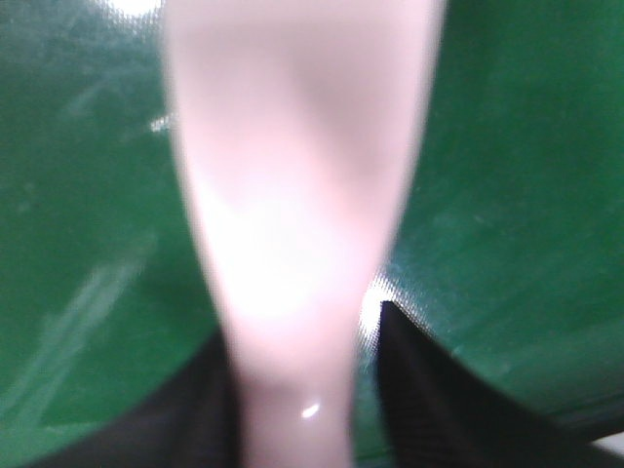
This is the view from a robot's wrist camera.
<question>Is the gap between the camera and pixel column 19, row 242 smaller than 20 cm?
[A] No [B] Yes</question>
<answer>[B] Yes</answer>
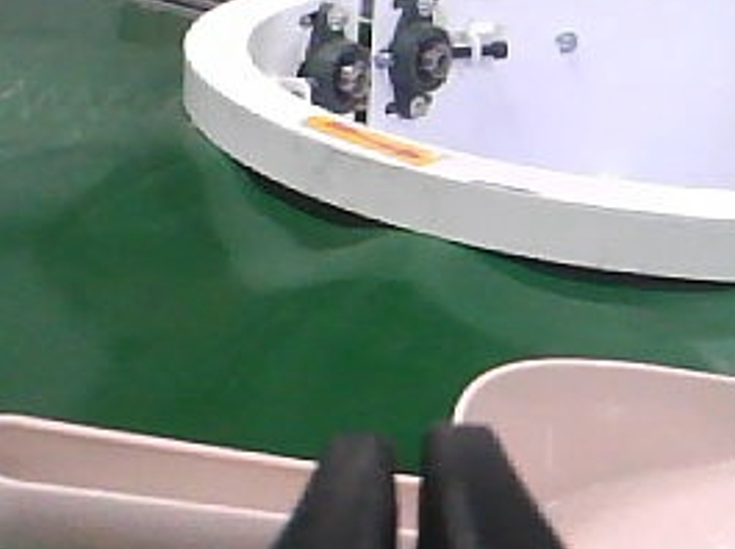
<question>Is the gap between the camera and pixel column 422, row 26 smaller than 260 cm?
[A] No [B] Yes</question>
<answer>[B] Yes</answer>
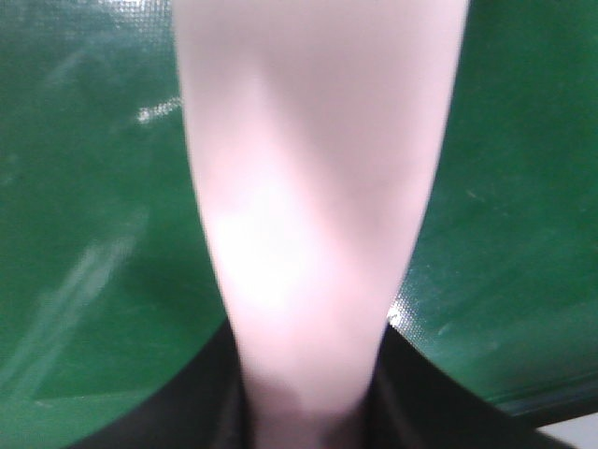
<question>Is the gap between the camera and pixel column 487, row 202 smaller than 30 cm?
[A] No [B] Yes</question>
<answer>[B] Yes</answer>
